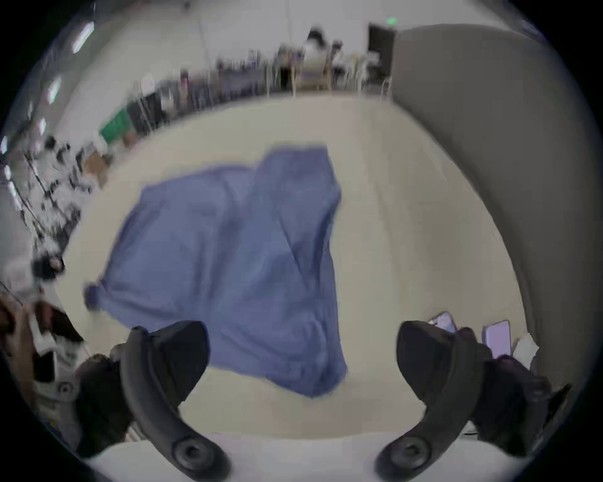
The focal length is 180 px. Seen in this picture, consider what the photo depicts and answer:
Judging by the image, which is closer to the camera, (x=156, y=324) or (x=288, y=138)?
(x=156, y=324)

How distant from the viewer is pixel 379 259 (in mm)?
278

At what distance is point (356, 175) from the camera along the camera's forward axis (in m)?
0.394

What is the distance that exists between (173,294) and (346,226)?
345 millimetres

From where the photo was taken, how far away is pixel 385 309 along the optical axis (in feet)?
0.780

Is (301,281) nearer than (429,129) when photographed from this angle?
Yes

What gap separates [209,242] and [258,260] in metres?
0.120

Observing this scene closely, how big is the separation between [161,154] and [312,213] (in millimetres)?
959

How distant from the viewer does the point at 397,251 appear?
0.282m

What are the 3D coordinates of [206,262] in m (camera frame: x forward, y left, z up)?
(0.300, 0.175, -0.039)

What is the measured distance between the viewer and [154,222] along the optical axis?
385 mm

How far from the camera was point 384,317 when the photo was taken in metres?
0.233

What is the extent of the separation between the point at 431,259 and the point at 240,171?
49.4 cm

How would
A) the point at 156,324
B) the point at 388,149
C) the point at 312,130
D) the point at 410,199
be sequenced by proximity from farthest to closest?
the point at 312,130
the point at 388,149
the point at 410,199
the point at 156,324

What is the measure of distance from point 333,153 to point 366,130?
9.40 inches

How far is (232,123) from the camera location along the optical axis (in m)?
0.737

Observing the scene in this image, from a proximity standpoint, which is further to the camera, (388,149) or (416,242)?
(388,149)

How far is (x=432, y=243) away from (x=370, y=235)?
13.0 cm

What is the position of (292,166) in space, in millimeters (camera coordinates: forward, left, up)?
(432, 23, 192)

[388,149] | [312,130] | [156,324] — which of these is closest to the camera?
[156,324]

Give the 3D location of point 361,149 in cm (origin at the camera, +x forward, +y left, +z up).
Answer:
(46.2, -17.7, 26.9)

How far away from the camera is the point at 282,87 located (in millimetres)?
3036

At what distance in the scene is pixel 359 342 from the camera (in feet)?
0.715
